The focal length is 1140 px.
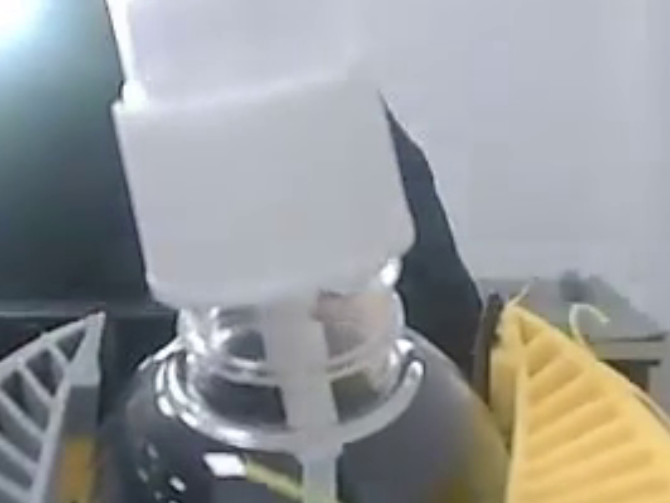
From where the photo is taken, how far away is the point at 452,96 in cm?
194.2

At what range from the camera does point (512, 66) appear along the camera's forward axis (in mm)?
1934

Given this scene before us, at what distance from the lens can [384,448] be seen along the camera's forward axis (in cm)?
10.9

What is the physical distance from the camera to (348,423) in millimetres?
109

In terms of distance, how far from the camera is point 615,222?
190.5cm

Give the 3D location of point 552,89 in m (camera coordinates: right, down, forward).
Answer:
(0.366, -0.273, 1.926)

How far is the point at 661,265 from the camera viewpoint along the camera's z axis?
191.5 cm

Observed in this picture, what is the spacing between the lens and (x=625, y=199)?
190.9cm

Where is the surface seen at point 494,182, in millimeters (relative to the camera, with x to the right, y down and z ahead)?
(267, -117, 1928)

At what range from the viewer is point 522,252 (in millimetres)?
1920

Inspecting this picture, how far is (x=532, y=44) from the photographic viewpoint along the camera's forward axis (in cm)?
193.3
